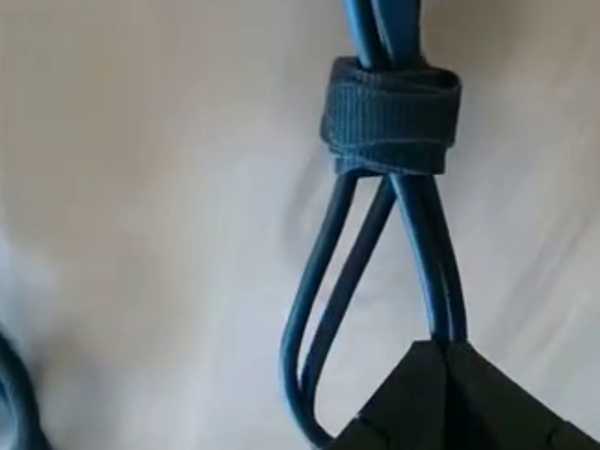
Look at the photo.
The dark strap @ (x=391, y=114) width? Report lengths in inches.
~0.9 inches
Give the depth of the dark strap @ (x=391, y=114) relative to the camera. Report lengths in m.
~0.096 metres
